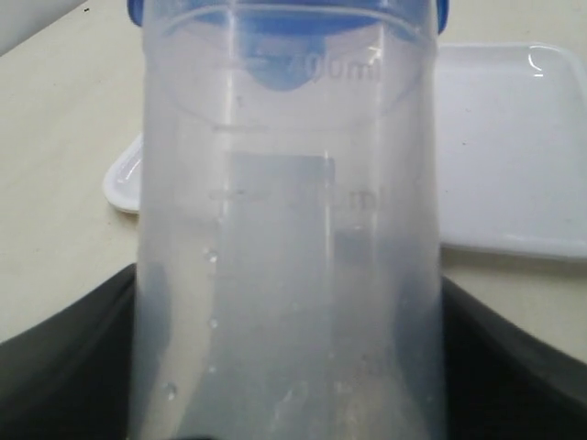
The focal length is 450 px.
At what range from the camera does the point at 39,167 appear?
292mm

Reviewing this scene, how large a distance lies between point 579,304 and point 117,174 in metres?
0.234

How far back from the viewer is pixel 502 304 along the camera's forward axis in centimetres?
17.6

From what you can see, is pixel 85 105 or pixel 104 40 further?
pixel 104 40

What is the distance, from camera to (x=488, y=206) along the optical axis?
21.5 cm

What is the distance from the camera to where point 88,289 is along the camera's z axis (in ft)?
0.690

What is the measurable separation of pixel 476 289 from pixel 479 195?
5.6cm

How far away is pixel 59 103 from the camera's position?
1.169ft

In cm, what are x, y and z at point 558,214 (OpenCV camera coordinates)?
(12.0, 0.7, 20.5)

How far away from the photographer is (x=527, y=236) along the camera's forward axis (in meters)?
0.198

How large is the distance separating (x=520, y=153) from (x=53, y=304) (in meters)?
0.241

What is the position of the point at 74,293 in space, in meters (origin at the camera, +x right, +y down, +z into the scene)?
(-0.100, 0.043, 0.210)

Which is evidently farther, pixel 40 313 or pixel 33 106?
pixel 33 106

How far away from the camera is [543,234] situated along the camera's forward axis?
198 millimetres

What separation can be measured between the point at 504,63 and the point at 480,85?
33 mm

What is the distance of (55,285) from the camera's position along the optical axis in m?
0.215

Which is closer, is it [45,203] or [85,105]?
[45,203]

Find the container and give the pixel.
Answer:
(283, 256)
